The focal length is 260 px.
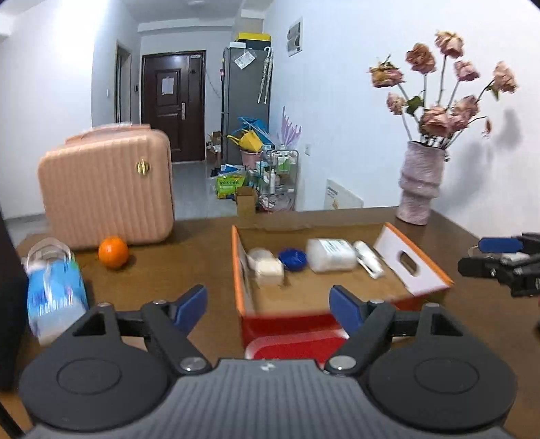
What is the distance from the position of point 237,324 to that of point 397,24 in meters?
1.31

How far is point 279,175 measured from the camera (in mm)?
2218

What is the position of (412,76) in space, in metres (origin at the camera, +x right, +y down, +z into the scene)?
(0.603, -0.611, 0.834)

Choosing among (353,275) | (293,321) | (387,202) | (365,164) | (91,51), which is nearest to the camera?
(293,321)

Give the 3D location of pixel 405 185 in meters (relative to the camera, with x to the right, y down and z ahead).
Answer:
(0.399, -0.101, 0.678)

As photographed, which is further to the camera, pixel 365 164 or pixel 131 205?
pixel 365 164

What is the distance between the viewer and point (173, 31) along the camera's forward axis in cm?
346.9

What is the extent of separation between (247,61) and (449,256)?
116.86 inches

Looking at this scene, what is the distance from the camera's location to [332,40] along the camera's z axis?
4.523ft

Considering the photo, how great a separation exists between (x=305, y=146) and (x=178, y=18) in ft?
11.78

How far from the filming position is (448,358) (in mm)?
50

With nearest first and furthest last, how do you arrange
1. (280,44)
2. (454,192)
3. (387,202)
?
1. (454,192)
2. (387,202)
3. (280,44)

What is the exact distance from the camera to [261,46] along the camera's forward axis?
2640 millimetres

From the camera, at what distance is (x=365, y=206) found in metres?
1.31

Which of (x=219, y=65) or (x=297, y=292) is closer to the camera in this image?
(x=297, y=292)

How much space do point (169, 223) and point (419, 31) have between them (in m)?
1.17

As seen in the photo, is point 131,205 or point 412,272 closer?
point 412,272

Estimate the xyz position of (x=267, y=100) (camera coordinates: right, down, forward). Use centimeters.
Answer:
(-3.3, -146.4, 290.0)

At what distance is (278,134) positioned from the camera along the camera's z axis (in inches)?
105.44

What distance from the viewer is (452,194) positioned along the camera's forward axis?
745 mm

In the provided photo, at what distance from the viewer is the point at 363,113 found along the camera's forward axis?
1250 mm

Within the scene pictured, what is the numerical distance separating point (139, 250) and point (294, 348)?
394mm

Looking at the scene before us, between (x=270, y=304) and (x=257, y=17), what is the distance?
3.90 meters
